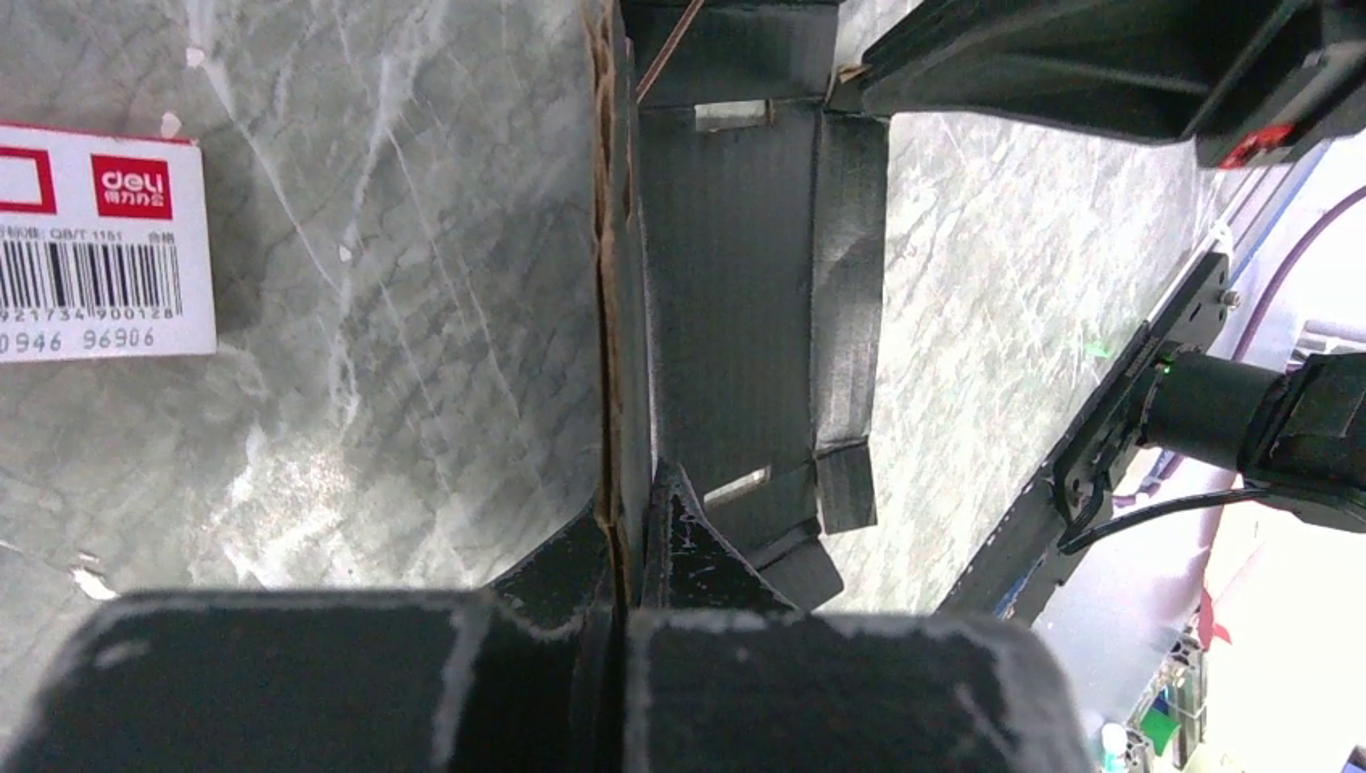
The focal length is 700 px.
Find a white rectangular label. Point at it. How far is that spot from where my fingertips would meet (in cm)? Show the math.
Where the fingertips would meet: at (652, 472), depth ≈ 14.9 cm
White rectangular label: at (97, 242), depth ≈ 11.5 cm
Ahead = object depth − fingertip depth = 11.5 − 14.9 = -3.4 cm
Right of the fingertips ≈ -9.1 cm
Down from the fingertips ≈ -4.2 cm
Straight-line distance = √(ahead² + right² + down²) = √((-3.4)² + (-9.1)² + (-4.2)²) = 10.6 cm
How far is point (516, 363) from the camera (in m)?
0.183
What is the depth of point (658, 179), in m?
0.189
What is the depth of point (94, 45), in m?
0.118
